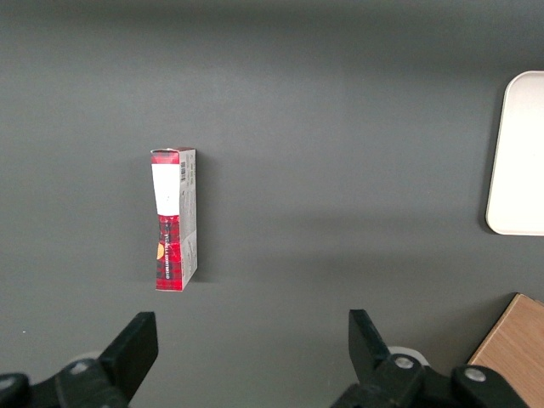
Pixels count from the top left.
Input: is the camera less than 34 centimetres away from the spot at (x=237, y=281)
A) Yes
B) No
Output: B
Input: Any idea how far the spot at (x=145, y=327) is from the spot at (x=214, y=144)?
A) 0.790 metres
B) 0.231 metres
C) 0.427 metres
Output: C
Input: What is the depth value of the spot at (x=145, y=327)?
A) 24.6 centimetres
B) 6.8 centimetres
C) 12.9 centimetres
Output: C
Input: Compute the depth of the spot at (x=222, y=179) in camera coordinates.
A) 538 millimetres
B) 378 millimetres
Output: A
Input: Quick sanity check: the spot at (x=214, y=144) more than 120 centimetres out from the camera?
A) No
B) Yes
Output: A
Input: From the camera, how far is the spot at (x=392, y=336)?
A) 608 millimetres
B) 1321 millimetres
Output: A
